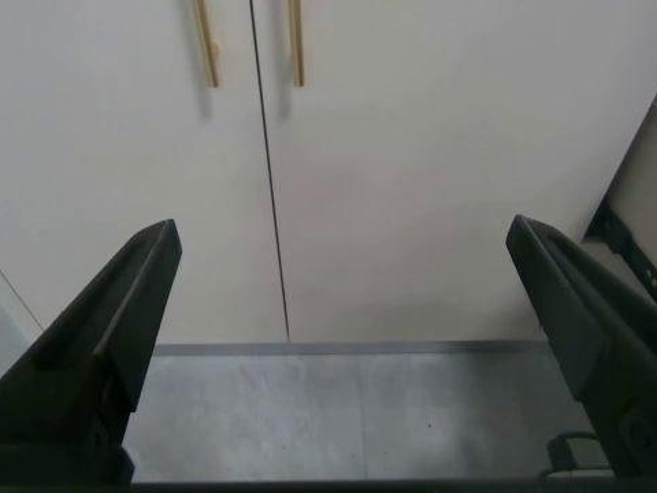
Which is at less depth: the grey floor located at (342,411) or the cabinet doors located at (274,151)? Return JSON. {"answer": "cabinet doors"}
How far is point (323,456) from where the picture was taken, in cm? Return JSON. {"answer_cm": 68}
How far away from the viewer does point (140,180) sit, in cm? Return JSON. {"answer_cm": 49}
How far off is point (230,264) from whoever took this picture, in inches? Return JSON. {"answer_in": 23}
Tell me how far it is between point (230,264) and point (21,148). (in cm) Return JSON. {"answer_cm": 27}
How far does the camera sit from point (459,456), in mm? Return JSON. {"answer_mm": 684}
